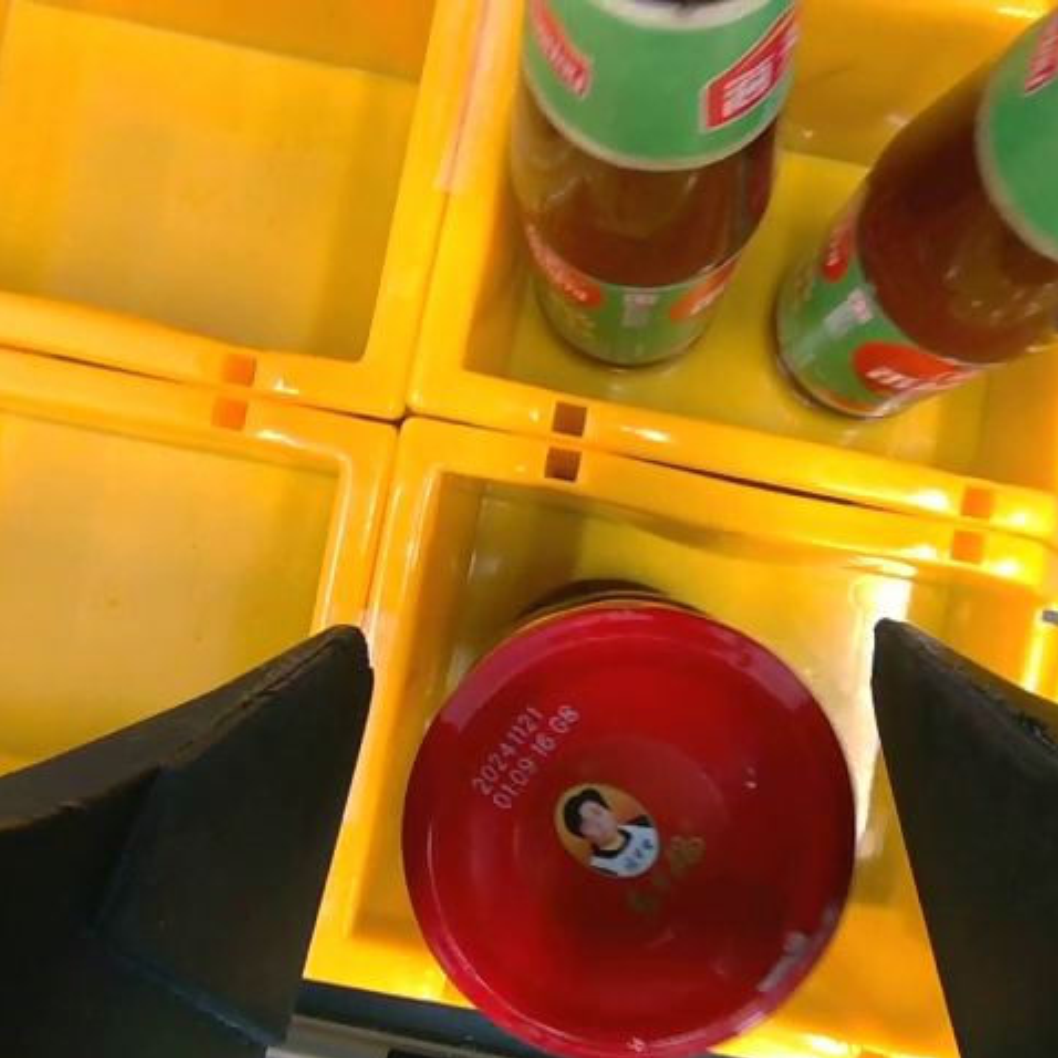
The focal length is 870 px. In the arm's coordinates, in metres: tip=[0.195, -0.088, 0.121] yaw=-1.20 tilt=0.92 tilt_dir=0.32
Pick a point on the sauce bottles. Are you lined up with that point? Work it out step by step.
Sauce bottles: pixel (645, 202)
Going straight down, the gripper lands at: (616, 643)
Offset right in the picture ≈ 0.005 m
Offset up in the picture ≈ 0.073 m
Picture right, in the arm's axes = (cos(yaw), sin(yaw)) = (cos(-1.20), sin(-1.20)) = (0.362, -0.932)
Picture up, in the arm's axes = (-sin(yaw), cos(yaw)) = (0.932, 0.362)
Move = offset right * picture right + offset up * picture up = 0.005 * (0.362, -0.932) + 0.073 * (0.932, 0.362) = (0.070, 0.022) m
Goal = tip + move = (0.195, -0.088) + (0.070, 0.022) = (0.265, -0.066) m
Length of the move = sqrt(0.070^2 + 0.022^2) = 0.073 m
Lined up (within 0.02 m)? 0.073 >= 0.02, so no
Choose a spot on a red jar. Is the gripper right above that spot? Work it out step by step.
Red jar: pixel (629, 831)
Going straight down, the gripper lands at: (616, 643)
Offset right in the picture ≈ 0.000 m
Offset up in the picture ≈ -0.025 m
Picture right, in the arm's axes = (cos(yaw), sin(yaw)) = (cos(-1.20), sin(-1.20)) = (0.362, -0.932)
Picture up, in the arm's axes = (-sin(yaw), cos(yaw)) = (0.932, 0.362)
Move = offset right * picture right + offset up * picture up = 0.000 * (0.362, -0.932) + (-0.025) * (0.932, 0.362) = (-0.023, -0.009) m
Goal = tip + move = (0.195, -0.088) + (-0.023, -0.009) = (0.172, -0.097) m
Length of the move = sqrt((-0.023)^2 + (-0.009)^2) = 0.025 m
Lined up (within 0.02 m)? 0.025 >= 0.02, so no
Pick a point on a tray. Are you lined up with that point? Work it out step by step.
Tray: pixel (111, 554)
Going straight down, the gripper lands at: (616, 643)
Offset right in the picture ≈ -0.142 m
Offset up in the picture ≈ 0.018 m
Picture right, in the arm's axes = (cos(yaw), sin(yaw)) = (cos(-1.20), sin(-1.20)) = (0.362, -0.932)
Picture up, in the arm's axes = (-sin(yaw), cos(yaw)) = (0.932, 0.362)
Move = offset right * picture right + offset up * picture up = -0.142 * (0.362, -0.932) + 0.018 * (0.932, 0.362) = (-0.035, 0.139) m
Goal = tip + move = (0.195, -0.088) + (-0.035, 0.139) = (0.160, 0.051) m
Length of the move = sqrt((-0.035)^2 + 0.139^2) = 0.143 m
Lined up (within 0.02 m)? 0.143 >= 0.02, so no
